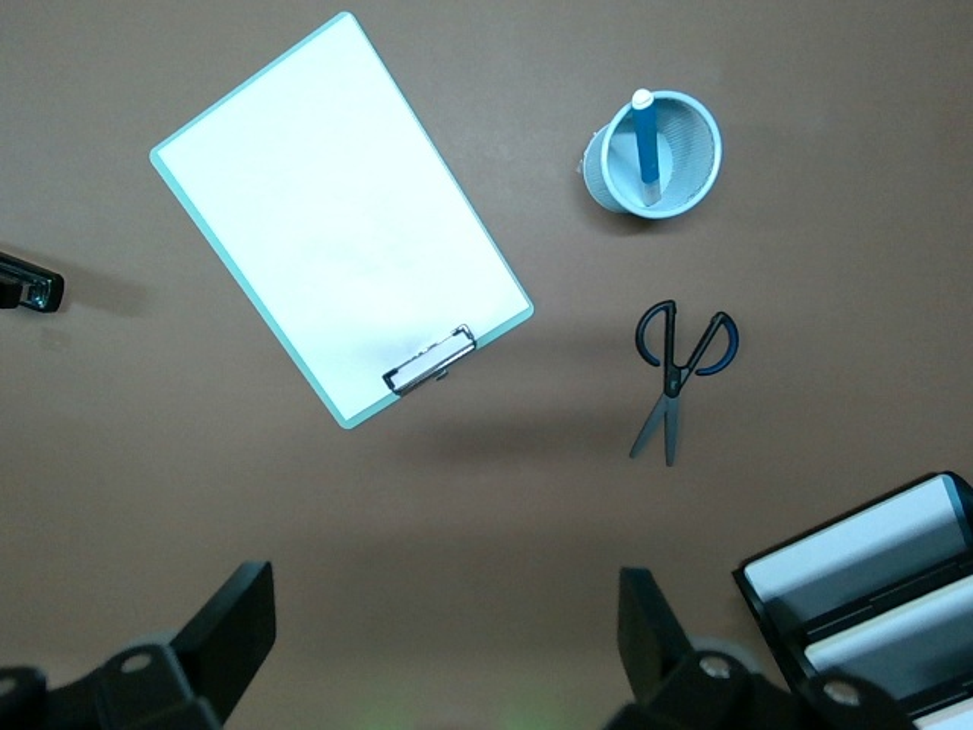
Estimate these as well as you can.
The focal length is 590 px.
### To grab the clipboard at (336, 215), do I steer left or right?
Left

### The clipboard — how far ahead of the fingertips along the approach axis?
393 millimetres

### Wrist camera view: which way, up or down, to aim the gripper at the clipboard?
Up

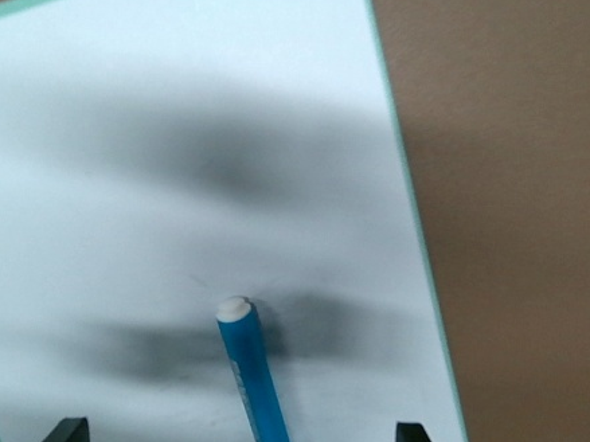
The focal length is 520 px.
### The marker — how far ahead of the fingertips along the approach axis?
64 millimetres

